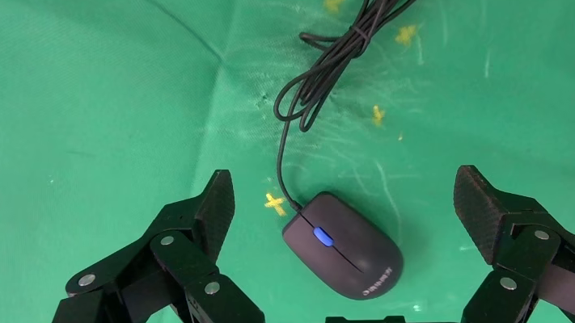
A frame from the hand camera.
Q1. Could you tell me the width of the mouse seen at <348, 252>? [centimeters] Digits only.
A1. 6

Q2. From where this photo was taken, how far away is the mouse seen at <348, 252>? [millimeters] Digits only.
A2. 276

